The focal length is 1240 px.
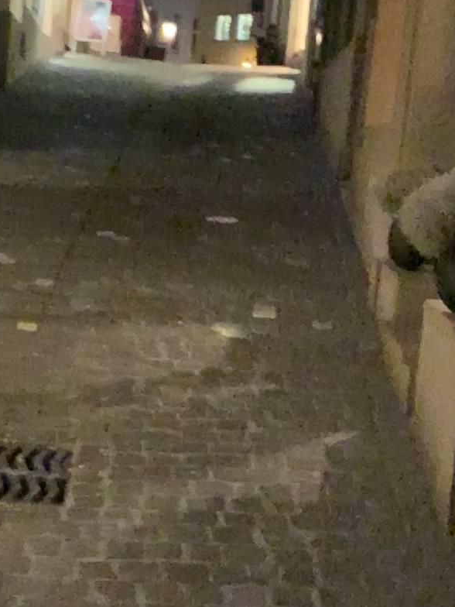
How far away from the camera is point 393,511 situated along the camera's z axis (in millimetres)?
3544

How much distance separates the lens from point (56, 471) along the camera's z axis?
3675 mm

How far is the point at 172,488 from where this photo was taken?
11.9 ft

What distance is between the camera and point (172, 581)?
305 centimetres

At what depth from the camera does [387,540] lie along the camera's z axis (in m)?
3.36

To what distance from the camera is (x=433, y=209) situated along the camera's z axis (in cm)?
399
